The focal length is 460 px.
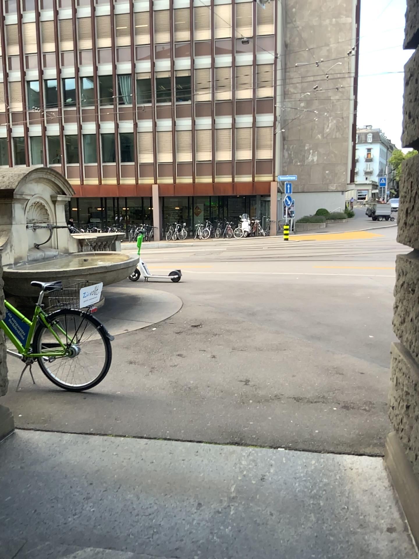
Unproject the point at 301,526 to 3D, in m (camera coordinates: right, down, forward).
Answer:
(0.43, 1.17, 2.14)

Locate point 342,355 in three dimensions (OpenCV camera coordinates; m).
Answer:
(1.35, 0.83, 4.65)

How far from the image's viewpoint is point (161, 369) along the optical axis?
4.36 metres

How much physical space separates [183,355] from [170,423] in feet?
4.97

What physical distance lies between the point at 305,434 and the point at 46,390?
2.11 meters

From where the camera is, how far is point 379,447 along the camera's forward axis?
287 centimetres

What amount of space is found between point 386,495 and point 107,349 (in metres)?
2.41

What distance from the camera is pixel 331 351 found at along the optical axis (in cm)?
480

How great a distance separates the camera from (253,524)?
2.16m

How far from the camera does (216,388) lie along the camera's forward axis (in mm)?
3861

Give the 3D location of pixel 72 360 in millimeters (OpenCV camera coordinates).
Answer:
(-1340, 852, 4539)

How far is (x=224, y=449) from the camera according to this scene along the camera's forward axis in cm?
288

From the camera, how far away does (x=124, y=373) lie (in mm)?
4250

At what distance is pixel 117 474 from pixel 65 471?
1.01 feet

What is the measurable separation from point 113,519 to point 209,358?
2522mm

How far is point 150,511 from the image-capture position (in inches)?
89.2

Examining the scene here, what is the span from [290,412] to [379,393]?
2.71ft

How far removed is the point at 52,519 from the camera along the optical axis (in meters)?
2.20
